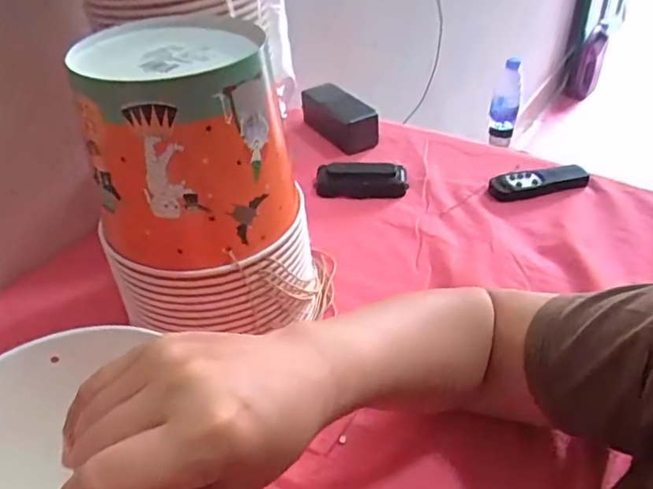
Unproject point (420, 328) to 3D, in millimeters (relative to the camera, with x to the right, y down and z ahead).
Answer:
(58, 52, 338)

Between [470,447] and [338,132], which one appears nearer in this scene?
[470,447]

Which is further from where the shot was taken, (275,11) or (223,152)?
(275,11)

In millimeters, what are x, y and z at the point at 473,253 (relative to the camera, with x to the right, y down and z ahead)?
(149, 9, 556)

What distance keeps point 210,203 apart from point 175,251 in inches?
1.78

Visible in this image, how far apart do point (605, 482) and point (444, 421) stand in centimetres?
10.5

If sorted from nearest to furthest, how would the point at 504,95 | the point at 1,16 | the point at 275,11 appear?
the point at 275,11
the point at 1,16
the point at 504,95

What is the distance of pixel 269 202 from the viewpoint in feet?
1.29

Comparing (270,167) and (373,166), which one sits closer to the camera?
(270,167)

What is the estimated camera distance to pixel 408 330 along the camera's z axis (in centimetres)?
32.8

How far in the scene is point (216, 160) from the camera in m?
0.35

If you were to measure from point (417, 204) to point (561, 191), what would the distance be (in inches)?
6.56

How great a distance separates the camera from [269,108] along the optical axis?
1.228ft

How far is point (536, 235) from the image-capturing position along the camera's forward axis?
0.57m

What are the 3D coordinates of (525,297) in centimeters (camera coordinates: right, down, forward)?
(14.3, 3.8, 39.3)

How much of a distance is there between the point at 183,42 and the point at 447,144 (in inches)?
17.18

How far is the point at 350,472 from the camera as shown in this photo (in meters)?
0.38

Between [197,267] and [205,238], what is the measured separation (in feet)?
0.08

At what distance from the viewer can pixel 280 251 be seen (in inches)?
16.16

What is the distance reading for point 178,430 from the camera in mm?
184

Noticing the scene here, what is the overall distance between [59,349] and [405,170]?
46.5 centimetres

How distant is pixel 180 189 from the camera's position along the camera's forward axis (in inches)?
13.82

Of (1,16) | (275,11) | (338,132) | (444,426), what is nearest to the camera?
(444,426)
